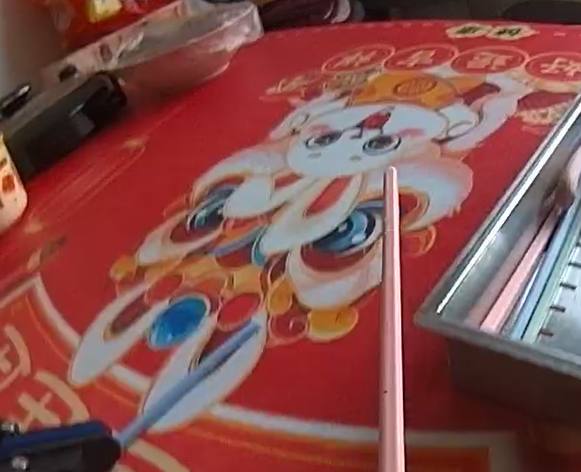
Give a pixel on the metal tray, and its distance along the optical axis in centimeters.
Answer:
(562, 390), 16.2 centimeters

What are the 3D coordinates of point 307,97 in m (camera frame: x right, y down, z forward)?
(0.013, -0.132, 0.513)

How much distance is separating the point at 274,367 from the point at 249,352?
1.9cm

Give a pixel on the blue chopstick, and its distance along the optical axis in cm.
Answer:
(182, 387), 25.5 cm

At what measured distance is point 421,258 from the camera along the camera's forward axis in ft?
0.90

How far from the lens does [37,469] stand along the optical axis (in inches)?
7.63

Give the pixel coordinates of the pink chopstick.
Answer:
(390,346)

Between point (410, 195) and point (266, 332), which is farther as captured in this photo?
point (410, 195)

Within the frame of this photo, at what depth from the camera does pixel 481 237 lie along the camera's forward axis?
211mm

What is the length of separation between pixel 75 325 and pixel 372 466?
0.23m

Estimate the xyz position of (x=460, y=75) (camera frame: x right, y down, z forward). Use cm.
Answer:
(14.4, -14.9, 46.2)

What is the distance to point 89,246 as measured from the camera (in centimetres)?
41.3

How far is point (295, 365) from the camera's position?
241mm

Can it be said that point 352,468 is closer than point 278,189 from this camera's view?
Yes

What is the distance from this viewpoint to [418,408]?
0.661ft

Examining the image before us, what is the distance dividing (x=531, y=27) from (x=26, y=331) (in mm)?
568

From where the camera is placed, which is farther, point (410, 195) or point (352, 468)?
point (410, 195)

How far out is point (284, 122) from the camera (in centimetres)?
47.7

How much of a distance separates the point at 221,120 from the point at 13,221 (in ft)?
0.77

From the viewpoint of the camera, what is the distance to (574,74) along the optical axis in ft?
1.37
